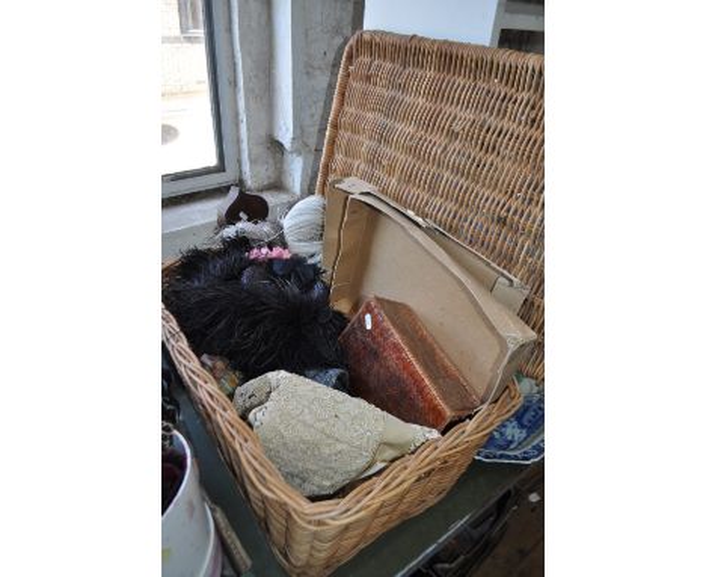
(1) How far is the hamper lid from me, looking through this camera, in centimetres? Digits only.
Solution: 99.7
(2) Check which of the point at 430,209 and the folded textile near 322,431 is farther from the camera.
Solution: point at 430,209
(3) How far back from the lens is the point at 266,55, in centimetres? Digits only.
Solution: 140.2
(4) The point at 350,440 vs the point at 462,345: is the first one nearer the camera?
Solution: yes
